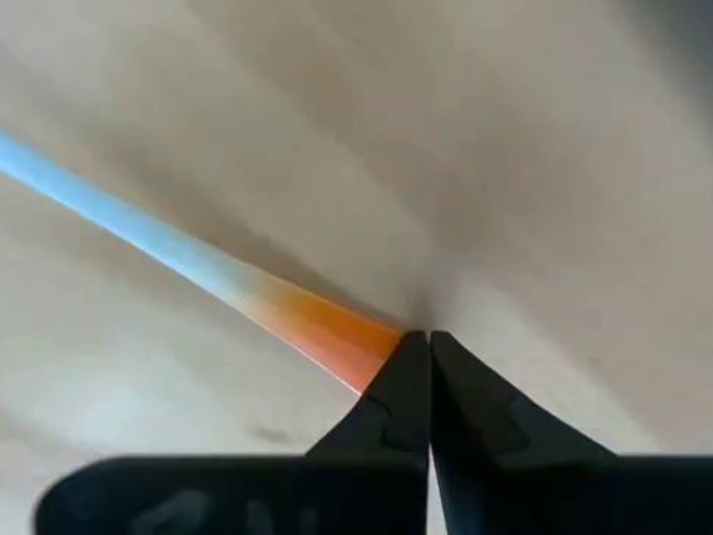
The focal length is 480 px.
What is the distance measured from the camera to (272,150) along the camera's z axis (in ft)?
0.281

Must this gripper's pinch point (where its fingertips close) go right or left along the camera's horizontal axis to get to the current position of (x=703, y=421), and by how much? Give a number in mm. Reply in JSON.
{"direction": "right", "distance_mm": 76}

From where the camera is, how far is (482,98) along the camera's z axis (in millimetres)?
83

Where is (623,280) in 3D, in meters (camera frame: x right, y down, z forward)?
(0.059, 0.003, 0.101)

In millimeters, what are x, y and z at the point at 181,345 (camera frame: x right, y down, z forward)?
(-36, 16, 101)

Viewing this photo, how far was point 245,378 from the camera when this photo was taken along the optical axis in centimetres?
10.6

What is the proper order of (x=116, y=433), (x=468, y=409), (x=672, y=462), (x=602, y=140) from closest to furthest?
(x=672, y=462) < (x=468, y=409) < (x=602, y=140) < (x=116, y=433)

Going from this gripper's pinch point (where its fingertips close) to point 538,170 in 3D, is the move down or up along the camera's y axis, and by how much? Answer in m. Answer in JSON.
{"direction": "up", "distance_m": 0.037}

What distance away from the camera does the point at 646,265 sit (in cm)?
10.0

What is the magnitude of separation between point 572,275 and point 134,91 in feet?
0.297

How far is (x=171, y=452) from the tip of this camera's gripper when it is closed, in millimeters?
65

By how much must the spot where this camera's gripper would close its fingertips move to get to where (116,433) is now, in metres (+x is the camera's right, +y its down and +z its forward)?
(-0.071, 0.019, 0.002)

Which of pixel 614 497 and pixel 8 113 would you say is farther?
pixel 8 113

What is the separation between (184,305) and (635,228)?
0.094m

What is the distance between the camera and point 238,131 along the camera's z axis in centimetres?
8.4

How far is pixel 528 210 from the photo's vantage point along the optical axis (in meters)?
0.093

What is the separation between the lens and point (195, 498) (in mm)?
36

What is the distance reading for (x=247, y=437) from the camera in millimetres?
113

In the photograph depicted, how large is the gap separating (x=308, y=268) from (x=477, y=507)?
0.052m

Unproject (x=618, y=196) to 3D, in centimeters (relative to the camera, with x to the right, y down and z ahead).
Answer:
(5.3, -1.4, 9.3)

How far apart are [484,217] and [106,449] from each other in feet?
0.324

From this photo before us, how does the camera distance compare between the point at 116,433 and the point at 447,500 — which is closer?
the point at 447,500

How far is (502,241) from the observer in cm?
9.6

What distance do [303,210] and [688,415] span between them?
114mm

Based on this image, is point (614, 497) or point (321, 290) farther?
point (321, 290)

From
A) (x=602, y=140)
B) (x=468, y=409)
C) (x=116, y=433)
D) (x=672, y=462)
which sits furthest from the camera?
(x=116, y=433)

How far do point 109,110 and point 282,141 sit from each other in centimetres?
2.9
